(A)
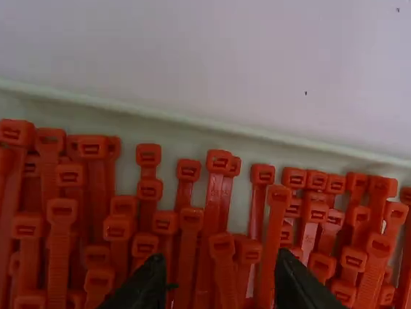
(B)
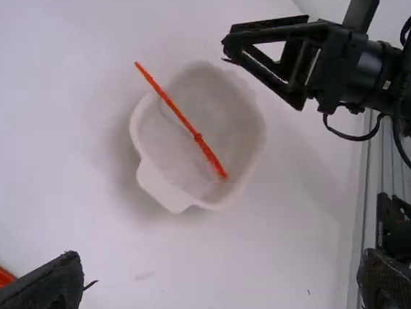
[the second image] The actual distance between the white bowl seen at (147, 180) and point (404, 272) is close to nine inches.
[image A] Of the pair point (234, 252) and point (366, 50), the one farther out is point (366, 50).
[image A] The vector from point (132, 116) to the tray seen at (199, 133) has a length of one inch.
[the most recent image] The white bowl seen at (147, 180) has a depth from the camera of ten inches.
